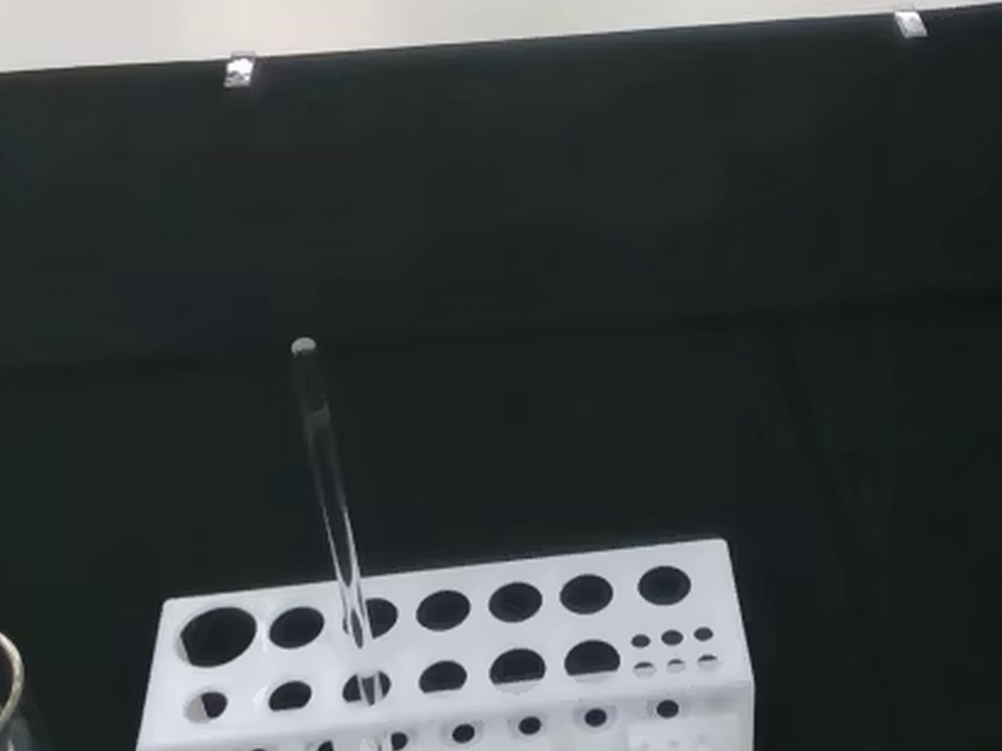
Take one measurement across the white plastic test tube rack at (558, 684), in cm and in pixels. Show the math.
Actual size ≈ 22.6 cm
Edge pixels: (152, 678), (750, 678)
Size in pixels = 750 - 152 = 598 px
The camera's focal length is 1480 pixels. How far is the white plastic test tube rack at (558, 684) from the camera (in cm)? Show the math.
Distance from the camera = focal length × actual size / size in pixels = 1480 × 22.6 / 598 = 55.9 cm
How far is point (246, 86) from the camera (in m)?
1.074
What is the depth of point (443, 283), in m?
0.893
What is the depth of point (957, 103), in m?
1.052
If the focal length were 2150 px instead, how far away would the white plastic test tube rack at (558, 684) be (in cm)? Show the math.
Distance from the camera = focal length × actual size / size in pixels = 2150 × 22.6 / 598 = 81.3 cm
